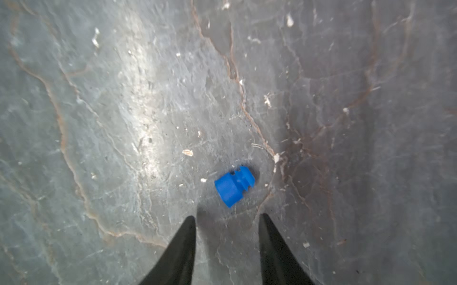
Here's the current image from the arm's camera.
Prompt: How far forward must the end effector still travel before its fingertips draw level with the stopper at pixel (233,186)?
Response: Approximately 1.1cm

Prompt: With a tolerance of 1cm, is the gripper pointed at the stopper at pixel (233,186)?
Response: No

